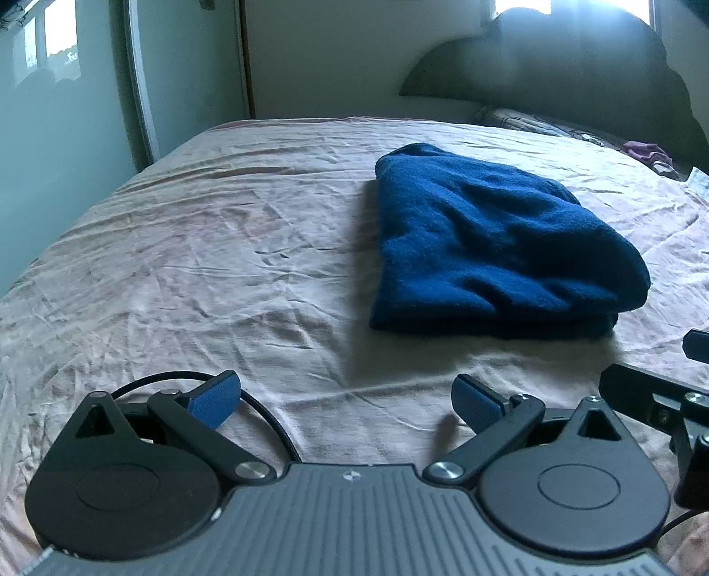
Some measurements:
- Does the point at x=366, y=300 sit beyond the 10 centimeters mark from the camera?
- Yes.
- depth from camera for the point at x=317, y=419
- Close to 15.1 centimeters.
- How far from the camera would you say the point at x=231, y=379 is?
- It's 13.3 centimeters away.
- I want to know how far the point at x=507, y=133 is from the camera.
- 64.4 centimeters or so.
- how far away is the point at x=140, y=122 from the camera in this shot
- I'd estimate 73.7 centimeters.
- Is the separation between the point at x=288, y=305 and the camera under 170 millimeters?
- No.
